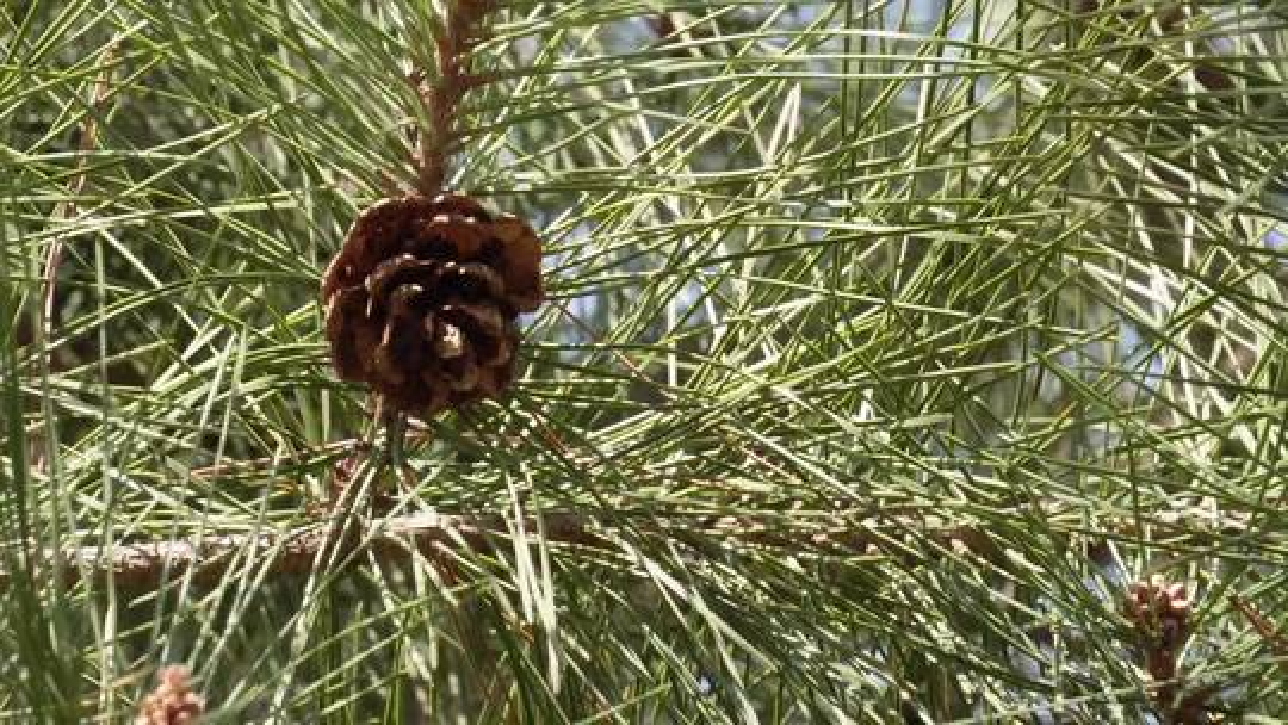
[request] Depth estimate for the surface at <611, 568>, please. No need to be exact.
[reply] about 103 centimeters
[request] Say whether the brown pine cone at <430, 301> is located less than 200 centimeters from the camera that shot this. Answer yes or no.
[reply] yes
[request] Depth to the surface at <308, 139>, please. No need to be exact.
[reply] about 96 centimeters
[request] What's the camera depth reading for the surface at <628, 444>? No need to be exact.
[reply] about 103 centimeters
[request] Give me the depth of the surface at <389, 84>. No need to be exact.
[reply] about 94 centimeters
[request] I'm wondering how far the brown pine cone at <430, 301> is from the surface at <389, 84>. No need to be exact.
[reply] about 6 centimeters
